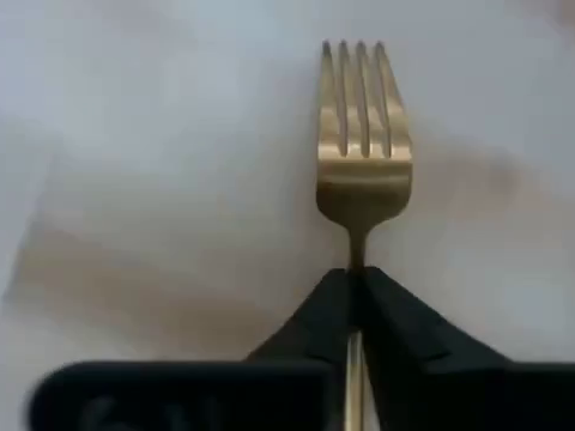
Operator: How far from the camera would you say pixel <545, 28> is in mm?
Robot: The camera is separated from pixel <545, 28> by 114 millimeters.
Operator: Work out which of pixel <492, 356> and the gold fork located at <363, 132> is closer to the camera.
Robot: Depth-wise, of pixel <492, 356> and the gold fork located at <363, 132>, the nearer is pixel <492, 356>.
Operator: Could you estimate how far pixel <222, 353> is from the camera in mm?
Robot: The depth of pixel <222, 353> is 108 millimeters.
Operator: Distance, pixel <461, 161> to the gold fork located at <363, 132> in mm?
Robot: The Euclidean distance from pixel <461, 161> to the gold fork located at <363, 132> measures 37 millimeters.
